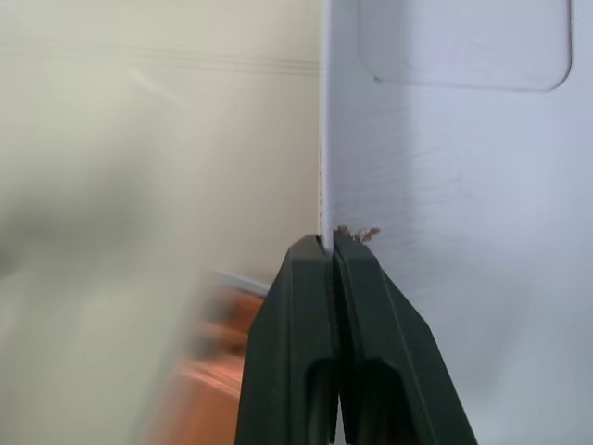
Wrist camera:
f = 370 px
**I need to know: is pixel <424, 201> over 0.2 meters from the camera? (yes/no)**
no

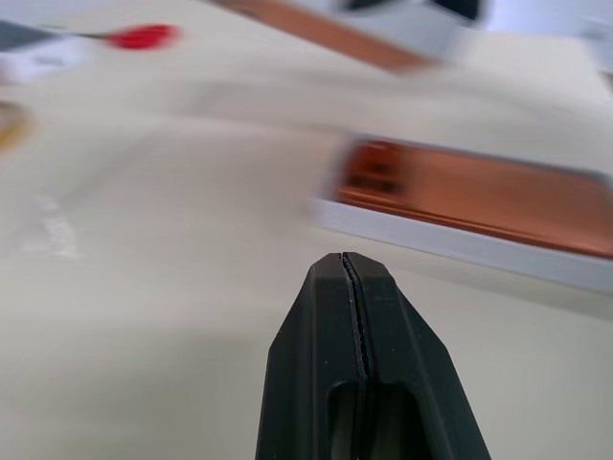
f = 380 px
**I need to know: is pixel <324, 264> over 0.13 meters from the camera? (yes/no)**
no

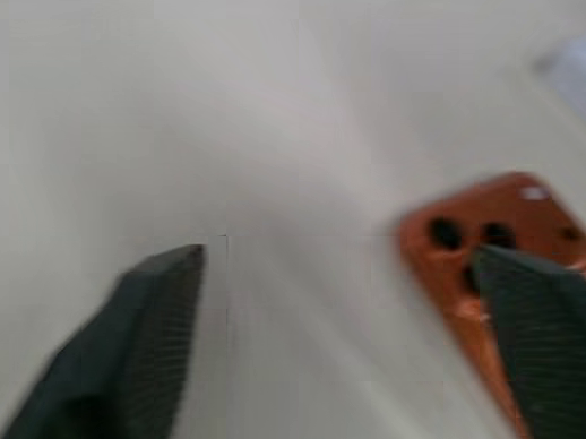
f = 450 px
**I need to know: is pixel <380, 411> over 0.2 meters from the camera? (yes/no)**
no

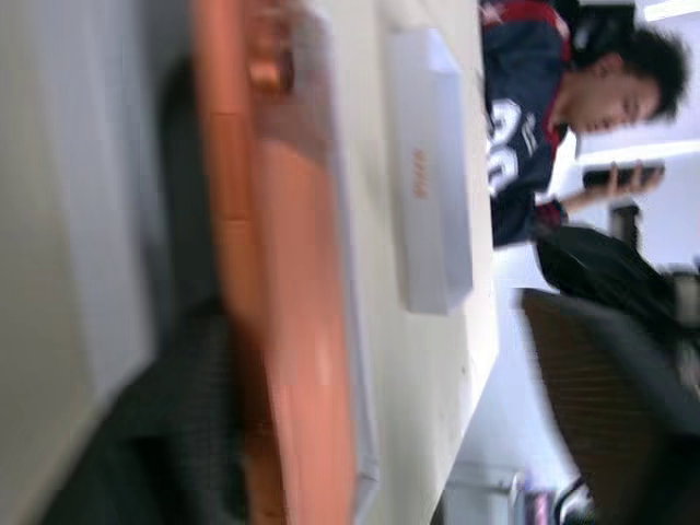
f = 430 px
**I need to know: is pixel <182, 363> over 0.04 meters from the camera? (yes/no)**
yes

